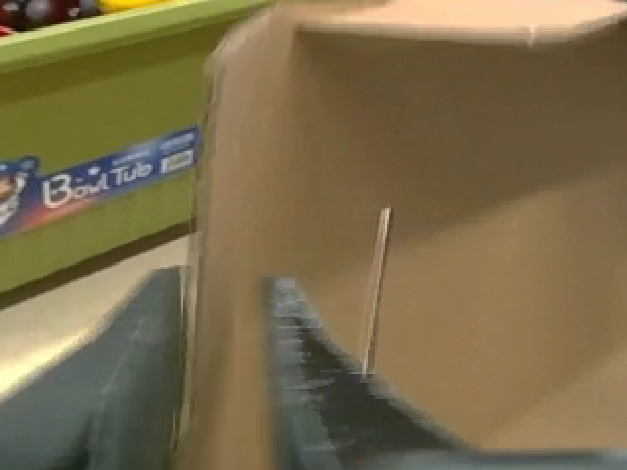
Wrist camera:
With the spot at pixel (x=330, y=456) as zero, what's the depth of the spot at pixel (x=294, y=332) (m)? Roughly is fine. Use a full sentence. Relative to the spot at pixel (x=330, y=456), the spot at pixel (x=294, y=332) is further back by 0.04 meters.
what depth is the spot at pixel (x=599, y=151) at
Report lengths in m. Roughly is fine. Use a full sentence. The spot at pixel (x=599, y=151) sits 0.31 meters from the camera.
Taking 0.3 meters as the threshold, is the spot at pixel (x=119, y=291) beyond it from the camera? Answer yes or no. yes
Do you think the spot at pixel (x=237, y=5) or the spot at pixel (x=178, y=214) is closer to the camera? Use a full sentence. Between the spot at pixel (x=237, y=5) and the spot at pixel (x=178, y=214), the one more in the foreground is the spot at pixel (x=237, y=5).
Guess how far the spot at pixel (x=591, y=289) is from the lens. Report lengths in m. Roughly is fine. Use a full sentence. From the lens, the spot at pixel (x=591, y=289) is about 0.34 meters away.
